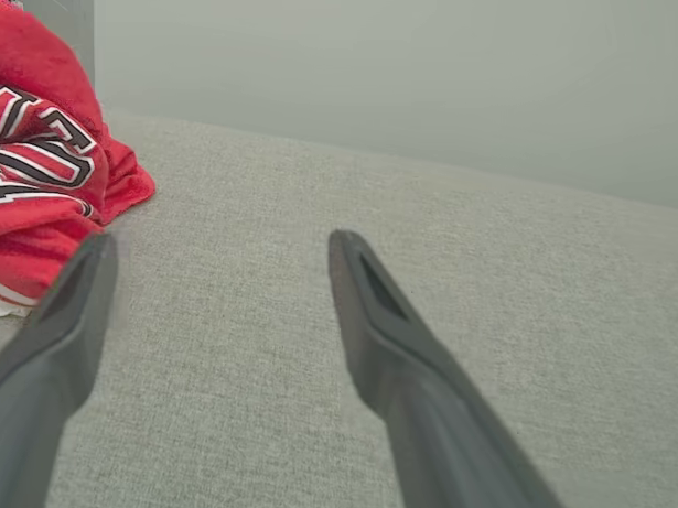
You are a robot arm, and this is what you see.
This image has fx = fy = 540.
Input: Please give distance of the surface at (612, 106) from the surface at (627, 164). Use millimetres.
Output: 83
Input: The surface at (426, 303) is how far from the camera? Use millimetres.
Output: 319
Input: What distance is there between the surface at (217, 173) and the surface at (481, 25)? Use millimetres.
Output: 404
